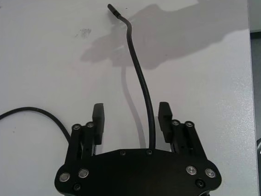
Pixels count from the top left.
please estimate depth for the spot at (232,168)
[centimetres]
18.5 centimeters
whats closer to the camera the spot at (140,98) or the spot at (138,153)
the spot at (138,153)
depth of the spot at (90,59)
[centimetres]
28.3 centimeters
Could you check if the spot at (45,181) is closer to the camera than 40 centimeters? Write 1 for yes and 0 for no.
1
